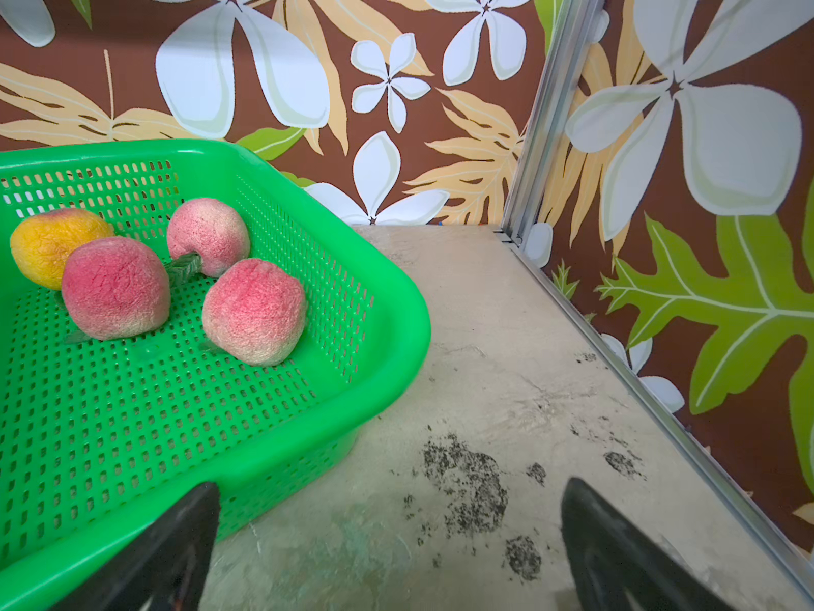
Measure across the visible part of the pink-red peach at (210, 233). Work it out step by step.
Physical size: about 5.0 cm
Opposite edges: (199, 255), (226, 204)
Size in pixels = sqrt((226 - 199)^2 + (255 - 204)^2) = 58 px
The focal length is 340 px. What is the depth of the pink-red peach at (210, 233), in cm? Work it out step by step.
Depth = focal length * physical size / size in pixels = 340 * 5.0 / 58 = 29.3 cm
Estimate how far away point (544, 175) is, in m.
0.482
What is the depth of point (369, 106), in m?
0.427
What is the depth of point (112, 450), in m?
0.200
